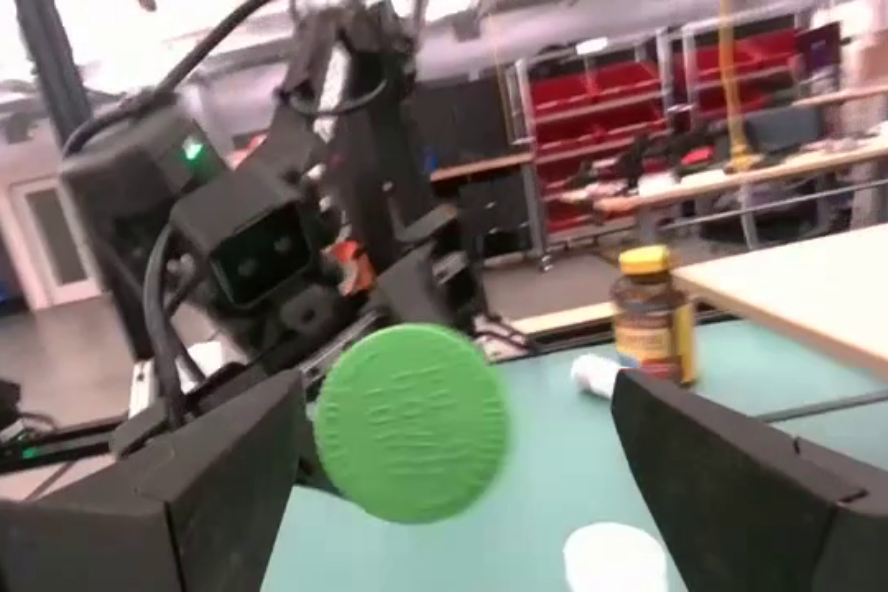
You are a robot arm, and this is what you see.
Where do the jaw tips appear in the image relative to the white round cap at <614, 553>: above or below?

In the image, the jaw tips are above the white round cap at <614, 553>.

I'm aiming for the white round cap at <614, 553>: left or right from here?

That's right.

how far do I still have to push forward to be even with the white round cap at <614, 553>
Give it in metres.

Approximately 0.082 m.

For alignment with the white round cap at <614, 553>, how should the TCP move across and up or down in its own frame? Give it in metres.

It's 0.080 m to the right and 0.129 m down in the gripper's frame.

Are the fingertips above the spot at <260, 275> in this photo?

No.

